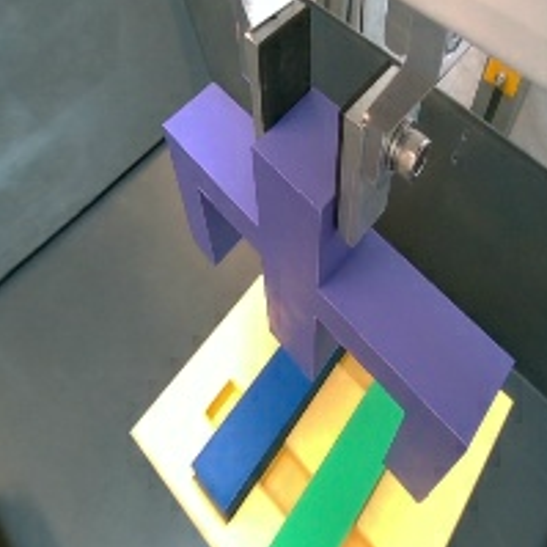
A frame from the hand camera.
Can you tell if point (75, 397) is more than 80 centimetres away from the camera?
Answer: No
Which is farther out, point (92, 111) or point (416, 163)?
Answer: Point (92, 111)
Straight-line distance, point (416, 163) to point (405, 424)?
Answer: 8.2 centimetres
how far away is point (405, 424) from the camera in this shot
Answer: 16.2 centimetres
